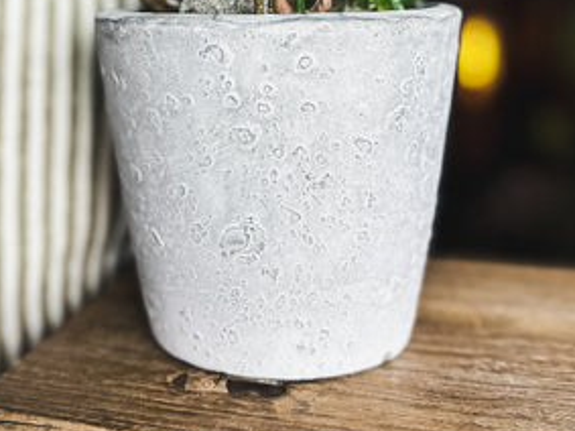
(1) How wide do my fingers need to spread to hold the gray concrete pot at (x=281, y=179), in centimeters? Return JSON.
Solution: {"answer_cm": 12}
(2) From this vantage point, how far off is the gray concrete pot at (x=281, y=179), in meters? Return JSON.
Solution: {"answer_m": 0.41}
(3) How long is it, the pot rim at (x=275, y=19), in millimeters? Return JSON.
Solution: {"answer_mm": 129}
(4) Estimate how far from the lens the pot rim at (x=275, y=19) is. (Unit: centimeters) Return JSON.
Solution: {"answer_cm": 40}
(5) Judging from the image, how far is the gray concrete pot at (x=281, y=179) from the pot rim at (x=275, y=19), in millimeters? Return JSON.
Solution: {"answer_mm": 55}
